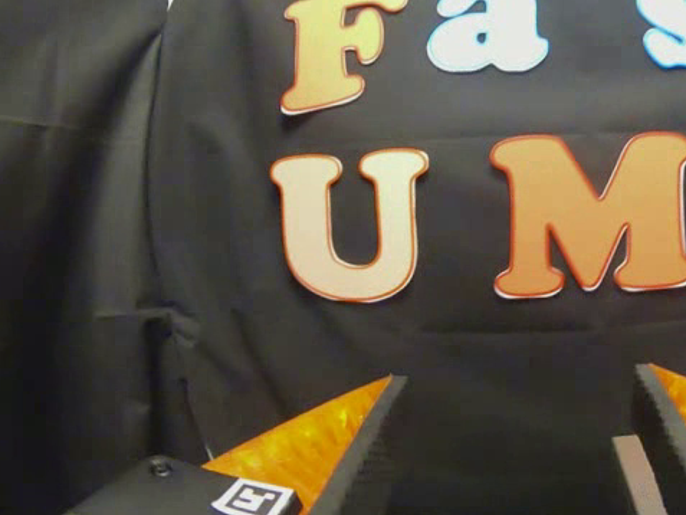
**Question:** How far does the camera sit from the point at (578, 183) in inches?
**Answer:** 29.0 inches

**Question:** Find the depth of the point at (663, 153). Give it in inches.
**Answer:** 26.4 inches

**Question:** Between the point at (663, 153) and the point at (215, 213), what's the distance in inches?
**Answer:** 37.7 inches

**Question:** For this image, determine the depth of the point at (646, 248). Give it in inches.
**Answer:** 27.4 inches

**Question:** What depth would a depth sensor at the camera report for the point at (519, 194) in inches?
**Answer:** 30.8 inches

